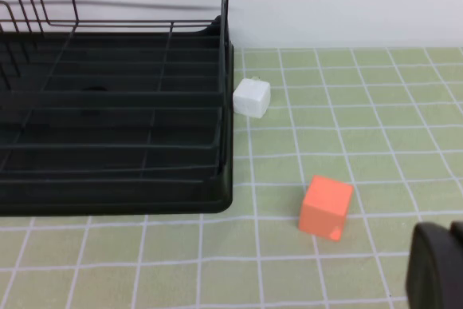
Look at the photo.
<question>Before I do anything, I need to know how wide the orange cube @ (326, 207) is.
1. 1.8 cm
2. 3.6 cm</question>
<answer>2. 3.6 cm</answer>
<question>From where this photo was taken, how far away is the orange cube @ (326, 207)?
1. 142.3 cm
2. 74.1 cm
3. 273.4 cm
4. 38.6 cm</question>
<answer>4. 38.6 cm</answer>
